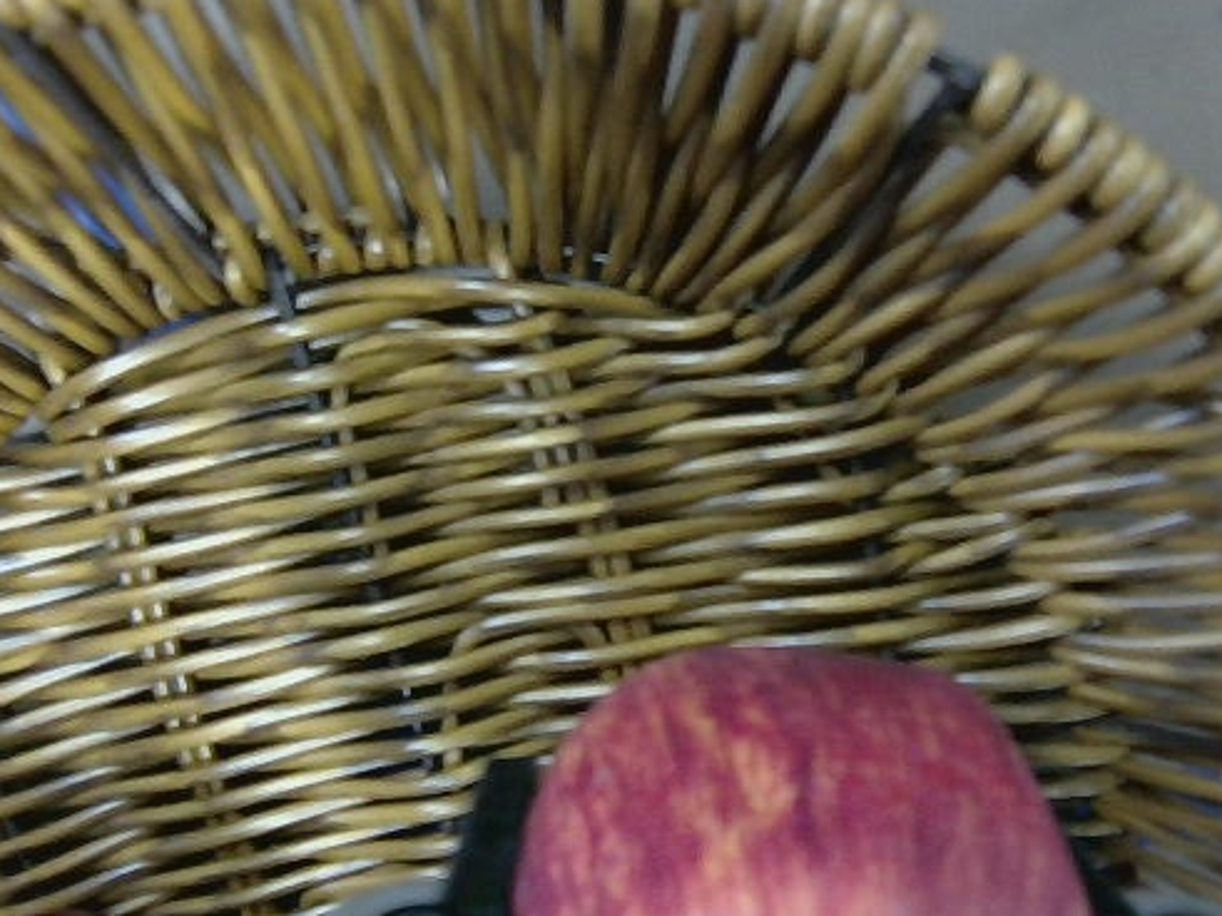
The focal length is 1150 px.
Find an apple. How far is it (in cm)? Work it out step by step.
Position in the image: (790, 847)
Edge pixels: (523, 846), (1066, 846)
Apparent size = 1066 - 523 = 543 px
Physical size ~ 5.2 cm
Distance = focal length * physical size / apparent size = 1150 * 5.2 / 543 = 11.0 cm
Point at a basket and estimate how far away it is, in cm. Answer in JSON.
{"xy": [401, 317], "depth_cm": 17.9}
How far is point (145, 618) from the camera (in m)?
0.166
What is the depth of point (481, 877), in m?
0.115
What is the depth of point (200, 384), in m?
0.171
